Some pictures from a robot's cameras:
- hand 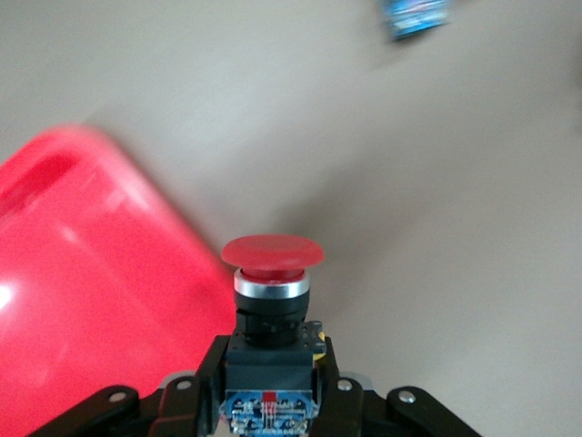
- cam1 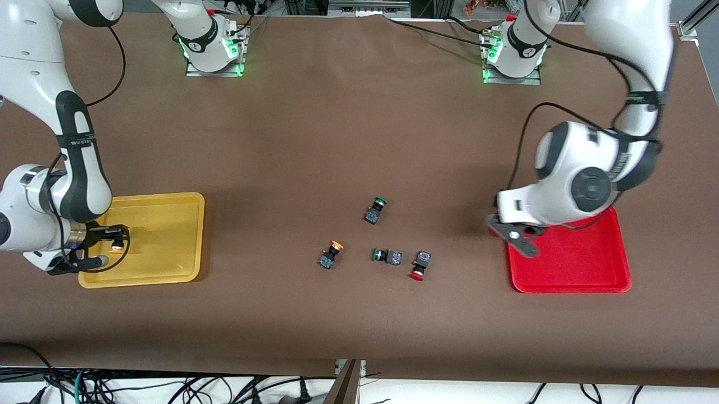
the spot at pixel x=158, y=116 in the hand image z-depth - 27.6cm
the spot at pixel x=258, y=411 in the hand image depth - 12.9cm
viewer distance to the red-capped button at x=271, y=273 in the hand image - 12.8cm
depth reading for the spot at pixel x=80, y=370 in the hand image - 31.7cm
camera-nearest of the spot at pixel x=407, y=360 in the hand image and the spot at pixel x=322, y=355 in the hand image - the spot at pixel x=322, y=355 in the hand image
